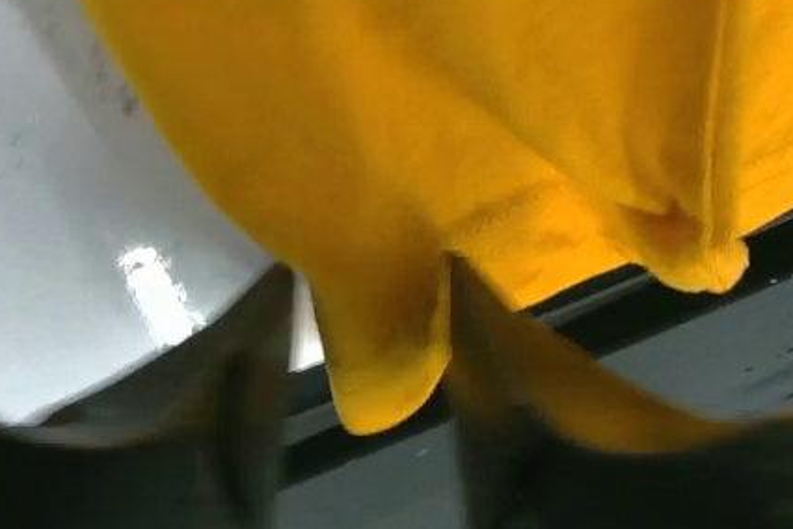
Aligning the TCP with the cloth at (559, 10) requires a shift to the right.
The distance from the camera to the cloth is 0.122 m.
